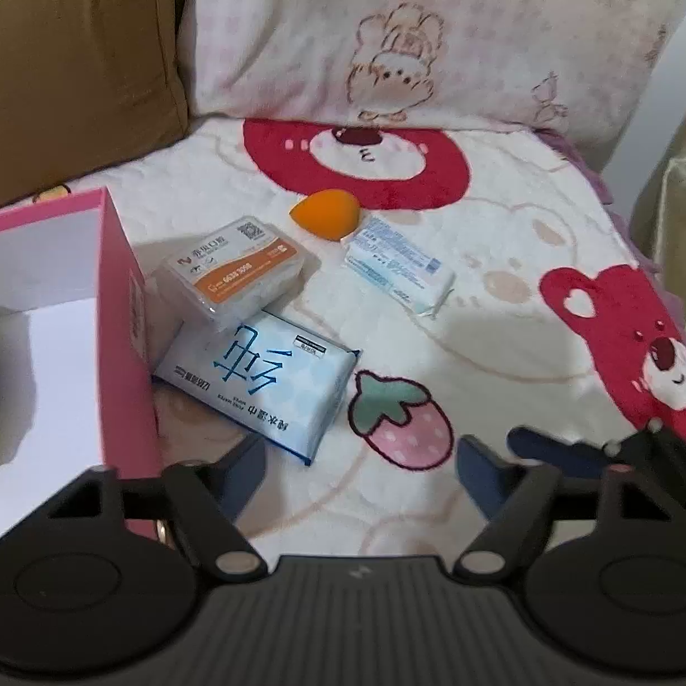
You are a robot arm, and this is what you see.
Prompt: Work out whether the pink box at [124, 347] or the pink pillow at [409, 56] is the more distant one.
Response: The pink pillow is the farther one.

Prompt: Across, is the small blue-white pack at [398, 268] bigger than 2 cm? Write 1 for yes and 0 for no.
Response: 1

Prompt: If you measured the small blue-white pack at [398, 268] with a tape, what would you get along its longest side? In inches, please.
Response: That's around 3.4 in.

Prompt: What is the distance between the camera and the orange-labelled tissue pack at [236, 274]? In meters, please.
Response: Roughly 0.251 m from the viewpoint.

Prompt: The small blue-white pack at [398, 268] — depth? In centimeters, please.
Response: Looks like 31.3 cm.

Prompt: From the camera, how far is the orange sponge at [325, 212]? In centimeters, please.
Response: 30.5 cm, roughly.

